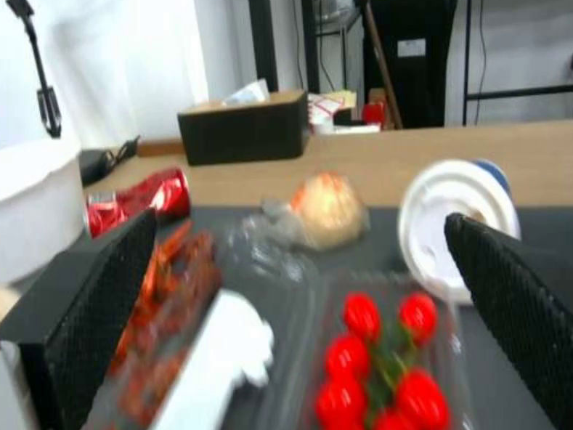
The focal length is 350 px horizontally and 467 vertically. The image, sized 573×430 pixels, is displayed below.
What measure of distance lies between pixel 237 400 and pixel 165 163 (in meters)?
0.545

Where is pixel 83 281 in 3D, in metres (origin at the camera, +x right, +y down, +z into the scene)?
(-0.048, 0.012, 0.082)

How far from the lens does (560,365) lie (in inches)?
3.14

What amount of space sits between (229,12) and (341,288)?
25.81 inches

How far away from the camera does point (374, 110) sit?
242.6 centimetres

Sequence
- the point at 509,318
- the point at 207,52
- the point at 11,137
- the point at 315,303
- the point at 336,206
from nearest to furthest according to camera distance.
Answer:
1. the point at 509,318
2. the point at 315,303
3. the point at 336,206
4. the point at 207,52
5. the point at 11,137

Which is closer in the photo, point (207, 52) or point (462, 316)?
point (462, 316)

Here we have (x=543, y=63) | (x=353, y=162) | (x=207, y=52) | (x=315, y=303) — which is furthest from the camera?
(x=543, y=63)

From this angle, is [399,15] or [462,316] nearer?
[462,316]

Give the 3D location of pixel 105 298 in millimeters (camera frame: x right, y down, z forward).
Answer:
(-46, 16, 89)

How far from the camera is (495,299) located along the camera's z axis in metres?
0.100

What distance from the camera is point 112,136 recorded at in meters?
0.834

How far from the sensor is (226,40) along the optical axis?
79.8 cm

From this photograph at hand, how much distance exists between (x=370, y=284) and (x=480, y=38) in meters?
2.485

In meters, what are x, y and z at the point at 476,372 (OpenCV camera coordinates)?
(0.137, 0.085, 0.264)

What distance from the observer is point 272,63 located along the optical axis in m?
0.828

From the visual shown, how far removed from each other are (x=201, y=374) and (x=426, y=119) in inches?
103.03

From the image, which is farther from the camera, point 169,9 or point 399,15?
point 399,15

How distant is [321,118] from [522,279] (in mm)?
1055

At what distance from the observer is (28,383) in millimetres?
70

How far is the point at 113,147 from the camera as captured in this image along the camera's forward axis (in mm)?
831

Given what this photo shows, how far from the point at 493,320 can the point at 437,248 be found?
21.3 centimetres

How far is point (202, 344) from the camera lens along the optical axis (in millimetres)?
256
